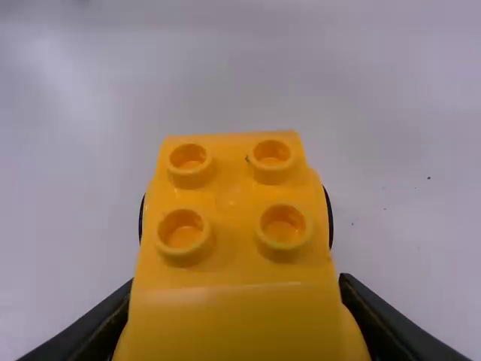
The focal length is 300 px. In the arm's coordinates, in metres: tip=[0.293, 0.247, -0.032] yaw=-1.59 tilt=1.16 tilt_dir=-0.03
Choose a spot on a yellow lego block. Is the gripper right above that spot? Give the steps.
Yellow lego block: at (236, 277)
Going straight down, the gripper lands at: (243, 292)
Offset right in the picture ≈ -0.002 m
Offset up in the picture ≈ -0.009 m (measured parallel to the ground, though from here the point appears above the landing spot)
Picture right, in the arm's axes = (cos(yaw), sin(yaw)) = (cos(-1.59), sin(-1.59)) = (-0.019, -1.000)
Picture up, in the arm's axes = (-sin(yaw), cos(yaw)) = (1.000, -0.019)
Move = offset right × picture right + offset up × picture up = -0.002 × (-0.019, -1.000) + (-0.009) × (1.000, -0.019) = (-0.009, 0.002) m
Goal = tip + move = (0.293, 0.247) + (-0.009, 0.002) = (0.284, 0.249) m
Distance to move = √((-0.009)² + 0.002²) = 0.009 m
Lined up (within 0.02 m)? 0.009 < 0.02, so yes
